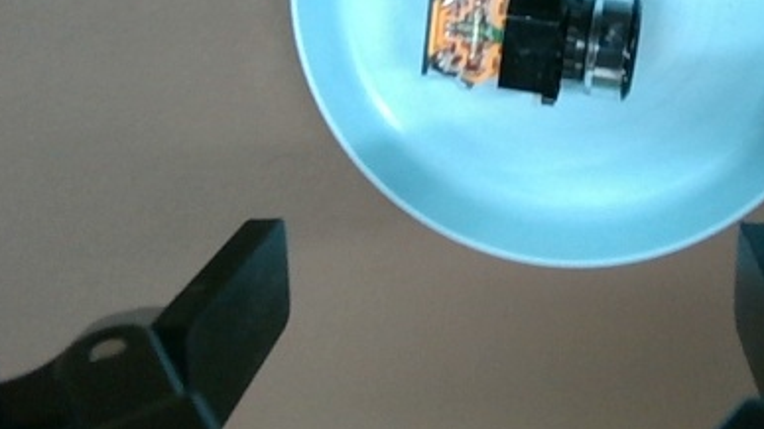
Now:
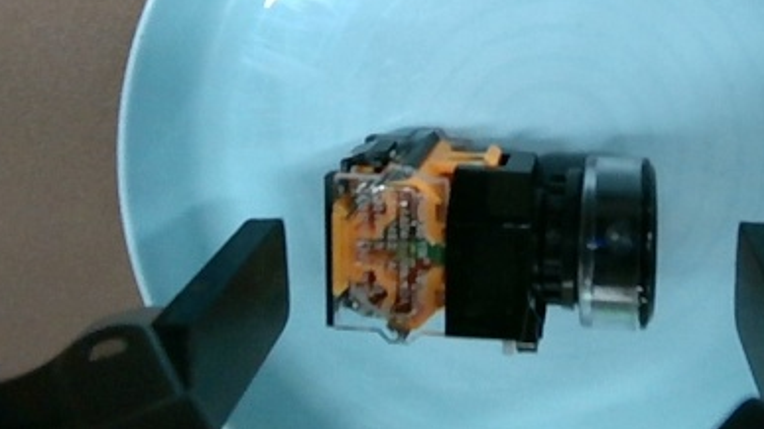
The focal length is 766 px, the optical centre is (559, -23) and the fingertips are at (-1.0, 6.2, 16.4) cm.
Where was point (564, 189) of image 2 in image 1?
[581, 7]
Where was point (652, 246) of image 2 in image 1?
[634, 48]
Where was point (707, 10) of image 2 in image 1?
out of view
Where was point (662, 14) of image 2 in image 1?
out of view
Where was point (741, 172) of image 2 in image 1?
[699, 16]
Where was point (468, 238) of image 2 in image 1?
[518, 28]
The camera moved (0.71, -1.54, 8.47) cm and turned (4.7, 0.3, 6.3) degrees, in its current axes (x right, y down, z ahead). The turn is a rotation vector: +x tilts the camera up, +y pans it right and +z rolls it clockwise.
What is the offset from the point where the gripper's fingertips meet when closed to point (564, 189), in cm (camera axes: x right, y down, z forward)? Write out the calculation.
In image 1: (581, 7)
Lens distortion: small
Corrected for the turn = (581, 7) rotated by (-4.7, -0.3, -6.3) degrees = (584, 68)
Parallax in y = 68 − 189 = -121 px
Pixels from centre = 68 − (-23) = 91 px
Depth = (focal length × move down − pixels from centre × move ahead) ÷ parallax = (766 × (-1.54) − 91 × 8.47) ÷ (-121) = (-1179.64 − 770.77) ÷ (-121) = -1950.41 ÷ (-121) = 16.1 cm
Right of the camera = (x − centre x) × depth ÷ focal length = (564 − 559) × 16.1 ÷ 766 = 0.1 cm
Down from the camera = (y − centre y) × depth ÷ focal length = (189 − (-23)) × 16.1 ÷ 766 = 4.5 cm
From the fingertips = (right, down, depth) − fingertips = (0.1, 4.5, 16.1) − (-1.0, 6.2, 16.4) = (1.1, -1.7, -0.3) cm
Between the fingers? maybe
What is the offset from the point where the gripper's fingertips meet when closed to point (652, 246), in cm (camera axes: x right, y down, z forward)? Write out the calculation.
In image 1: (634, 48)
Lens distortion: small
Corrected for the turn = (634, 48) rotated by (-4.7, -0.3, -6.3) degrees = (642, 103)
Parallax in y = 103 − 246 = -143 px
Pixels from centre = 103 − (-23) = 126 px
Depth = (focal length × move down − pixels from centre × move ahead) ÷ parallax = (766 × (-1.54) − 126 × 8.47) ÷ (-143) = (-1179.64 − 1067.22) ÷ (-143) = -2246.86 ÷ (-143) = 15.7 cm
Right of the camera = (x − centre x) × depth ÷ focal length = (652 − 559) × 15.7 ÷ 766 = 1.9 cm
Down from the camera = (y − centre y) × depth ÷ focal length = (246 − (-23)) × 15.7 ÷ 766 = 5.5 cm
From the fingertips = (right, down, depth) − fingertips = (1.9, 5.5, 15.7) − (-1.0, 6.2, 16.4) = (2.9, -0.7, -0.7) cm
Between the fingers? maybe
